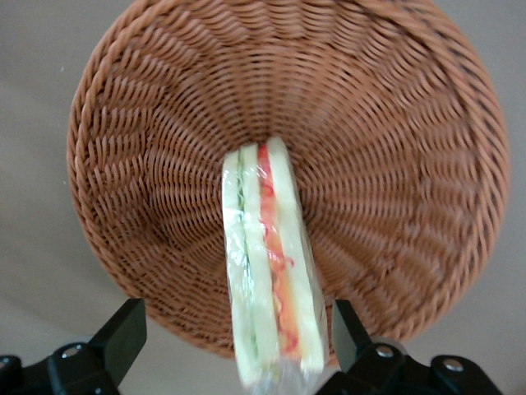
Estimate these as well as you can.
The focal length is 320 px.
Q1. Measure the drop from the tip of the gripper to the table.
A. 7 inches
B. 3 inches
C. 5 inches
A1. C

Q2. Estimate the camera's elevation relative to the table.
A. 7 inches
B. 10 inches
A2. B

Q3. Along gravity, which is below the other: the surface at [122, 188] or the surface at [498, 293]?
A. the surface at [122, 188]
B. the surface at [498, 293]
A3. B

